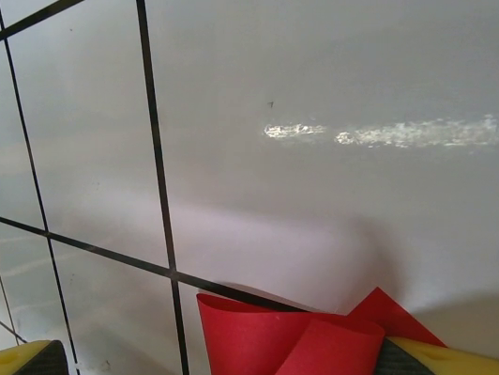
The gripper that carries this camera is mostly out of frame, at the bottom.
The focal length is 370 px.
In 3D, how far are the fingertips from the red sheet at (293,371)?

approximately 0.8 inches

